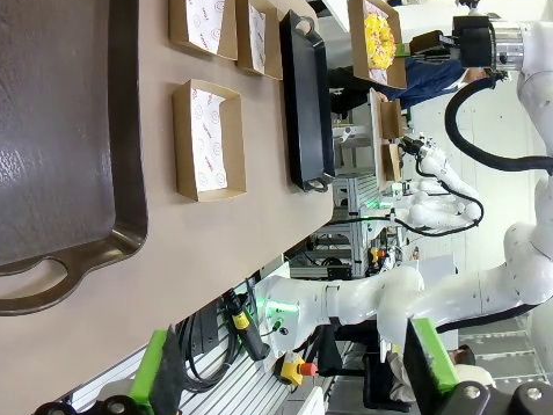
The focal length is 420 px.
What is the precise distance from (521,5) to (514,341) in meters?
3.910

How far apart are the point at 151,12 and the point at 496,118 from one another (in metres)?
4.892

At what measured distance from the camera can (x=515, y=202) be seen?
13.960 feet

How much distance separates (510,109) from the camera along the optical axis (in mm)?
4321

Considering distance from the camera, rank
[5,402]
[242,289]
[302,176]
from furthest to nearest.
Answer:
[242,289] > [302,176] > [5,402]

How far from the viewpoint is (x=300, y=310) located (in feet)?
3.353

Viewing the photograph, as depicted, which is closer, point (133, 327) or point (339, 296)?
point (133, 327)

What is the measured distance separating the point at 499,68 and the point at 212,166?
0.485 m

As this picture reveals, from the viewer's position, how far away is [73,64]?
12.96 inches

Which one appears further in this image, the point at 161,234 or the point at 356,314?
the point at 356,314

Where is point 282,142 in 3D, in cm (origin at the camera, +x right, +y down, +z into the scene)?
(1.1, -13.2, 84.2)

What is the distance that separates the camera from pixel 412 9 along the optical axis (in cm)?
391.5

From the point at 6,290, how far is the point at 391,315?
0.823 m

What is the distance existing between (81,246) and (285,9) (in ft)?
2.415

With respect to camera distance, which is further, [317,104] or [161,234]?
[317,104]

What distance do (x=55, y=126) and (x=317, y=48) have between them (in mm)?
844

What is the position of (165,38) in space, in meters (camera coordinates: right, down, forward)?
(-0.138, -0.204, 0.473)

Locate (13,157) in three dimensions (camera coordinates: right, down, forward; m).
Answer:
(-0.200, -0.036, 0.275)

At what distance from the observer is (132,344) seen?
39.8 centimetres

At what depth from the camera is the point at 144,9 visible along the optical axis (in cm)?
43.1

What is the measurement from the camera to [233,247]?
24.57 inches

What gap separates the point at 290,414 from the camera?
112.2 centimetres

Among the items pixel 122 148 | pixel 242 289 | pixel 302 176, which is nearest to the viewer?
pixel 122 148
